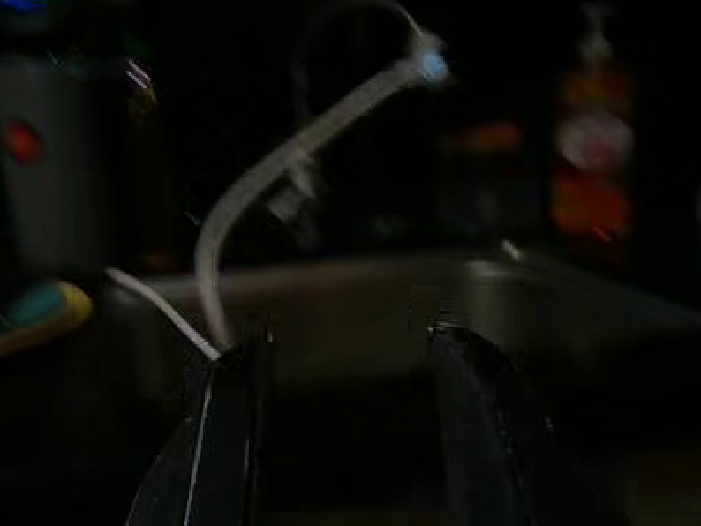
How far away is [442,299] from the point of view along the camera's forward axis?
3.039 ft

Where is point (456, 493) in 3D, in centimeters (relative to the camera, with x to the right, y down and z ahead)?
(1.4, 3.0, 9.5)

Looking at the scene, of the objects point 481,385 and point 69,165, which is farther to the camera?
point 69,165

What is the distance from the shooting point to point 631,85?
865 millimetres

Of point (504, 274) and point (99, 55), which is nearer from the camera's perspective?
point (99, 55)

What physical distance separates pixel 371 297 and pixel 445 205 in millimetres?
178

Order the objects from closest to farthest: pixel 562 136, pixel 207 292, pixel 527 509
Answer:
pixel 527 509 < pixel 207 292 < pixel 562 136

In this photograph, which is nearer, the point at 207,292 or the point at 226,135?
the point at 207,292

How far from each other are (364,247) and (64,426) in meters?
0.56

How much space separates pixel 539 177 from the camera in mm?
985

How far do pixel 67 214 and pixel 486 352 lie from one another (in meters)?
0.76

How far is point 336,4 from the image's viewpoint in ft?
2.87

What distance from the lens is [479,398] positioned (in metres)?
0.09

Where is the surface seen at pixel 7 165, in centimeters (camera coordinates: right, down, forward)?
(-38.0, -10.9, 76.4)

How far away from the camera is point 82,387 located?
1.633ft

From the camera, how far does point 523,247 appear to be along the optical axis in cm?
91.9

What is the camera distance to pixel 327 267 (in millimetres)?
899

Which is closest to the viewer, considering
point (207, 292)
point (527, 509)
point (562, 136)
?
point (527, 509)

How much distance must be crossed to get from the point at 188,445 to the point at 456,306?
864mm

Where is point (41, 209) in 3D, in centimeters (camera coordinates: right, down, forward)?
(-34.4, -6.1, 77.1)

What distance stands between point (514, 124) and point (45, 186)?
58.9 cm

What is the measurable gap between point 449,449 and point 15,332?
53.1 cm

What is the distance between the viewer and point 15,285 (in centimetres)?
65.4
